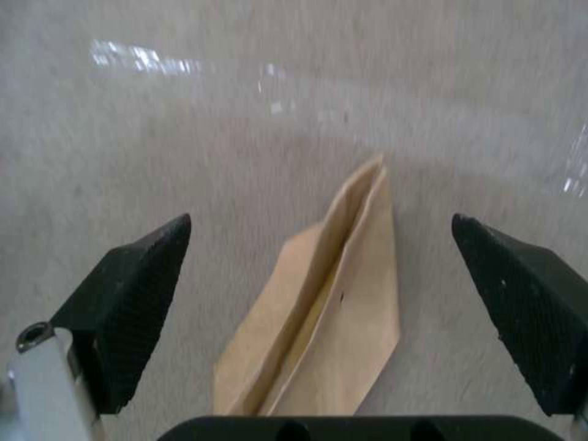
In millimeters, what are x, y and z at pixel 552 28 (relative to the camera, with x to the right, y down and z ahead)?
(197, -110, 224)

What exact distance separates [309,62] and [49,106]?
10.40 inches

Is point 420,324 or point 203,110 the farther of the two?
point 203,110

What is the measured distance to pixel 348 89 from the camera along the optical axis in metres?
0.243

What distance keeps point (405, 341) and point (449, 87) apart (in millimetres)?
149

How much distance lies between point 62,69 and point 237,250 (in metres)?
0.246

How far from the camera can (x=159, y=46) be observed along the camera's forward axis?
291mm

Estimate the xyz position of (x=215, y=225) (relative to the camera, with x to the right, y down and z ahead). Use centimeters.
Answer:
(-6.9, 0.3, 26.2)

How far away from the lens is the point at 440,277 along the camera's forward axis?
0.225 metres

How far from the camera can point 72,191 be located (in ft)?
0.883

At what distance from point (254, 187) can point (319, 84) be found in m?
0.085

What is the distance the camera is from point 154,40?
295mm

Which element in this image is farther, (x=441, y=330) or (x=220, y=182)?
(x=220, y=182)

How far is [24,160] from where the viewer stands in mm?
287

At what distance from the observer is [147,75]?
285 mm

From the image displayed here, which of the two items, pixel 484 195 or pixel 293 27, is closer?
pixel 484 195

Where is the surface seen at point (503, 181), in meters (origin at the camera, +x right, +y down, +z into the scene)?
(0.149, -0.021, 0.209)

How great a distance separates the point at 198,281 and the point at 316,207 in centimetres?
11.2

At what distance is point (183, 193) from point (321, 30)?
0.163 m

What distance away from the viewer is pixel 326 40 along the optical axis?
0.257 m

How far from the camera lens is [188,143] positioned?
0.859ft
